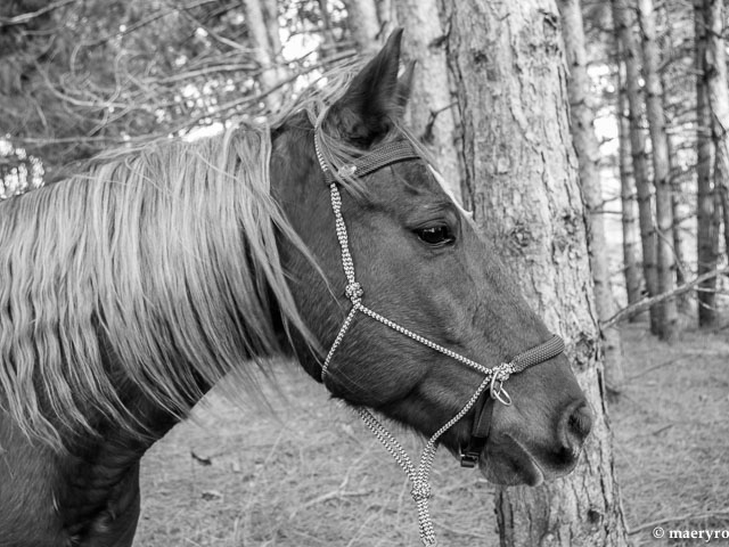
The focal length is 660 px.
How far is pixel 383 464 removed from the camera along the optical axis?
5320 mm

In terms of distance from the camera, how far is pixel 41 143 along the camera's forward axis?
7.20 meters

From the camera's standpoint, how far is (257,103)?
7171 millimetres

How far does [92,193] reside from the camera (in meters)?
2.08

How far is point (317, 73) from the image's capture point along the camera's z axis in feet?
24.8

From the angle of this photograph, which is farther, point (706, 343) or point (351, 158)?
point (706, 343)

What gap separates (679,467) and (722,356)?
4.53 meters

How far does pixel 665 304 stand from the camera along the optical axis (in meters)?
9.75

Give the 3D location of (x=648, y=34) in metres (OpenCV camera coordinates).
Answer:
(3.80, -3.19, 8.79)

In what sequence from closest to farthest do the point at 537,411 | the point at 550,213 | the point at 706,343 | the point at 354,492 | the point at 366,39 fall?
the point at 537,411
the point at 550,213
the point at 354,492
the point at 366,39
the point at 706,343

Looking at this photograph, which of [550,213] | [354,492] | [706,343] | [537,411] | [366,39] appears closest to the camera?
[537,411]

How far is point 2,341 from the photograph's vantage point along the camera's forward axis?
6.37 feet

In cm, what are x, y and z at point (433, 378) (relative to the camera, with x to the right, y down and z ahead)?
(21, 31, 196)

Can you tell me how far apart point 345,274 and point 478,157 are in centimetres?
110

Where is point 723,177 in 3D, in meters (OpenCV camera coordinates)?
(4.29, -1.15, 7.85)

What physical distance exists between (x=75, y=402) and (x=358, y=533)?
8.29 ft

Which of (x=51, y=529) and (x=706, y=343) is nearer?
(x=51, y=529)

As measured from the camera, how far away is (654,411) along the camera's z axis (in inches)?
243

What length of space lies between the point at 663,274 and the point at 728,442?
18.9ft

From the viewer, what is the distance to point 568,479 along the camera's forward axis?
8.54ft

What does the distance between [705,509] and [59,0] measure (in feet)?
31.4

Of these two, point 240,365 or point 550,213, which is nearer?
point 240,365

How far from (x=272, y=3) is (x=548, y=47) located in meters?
7.22
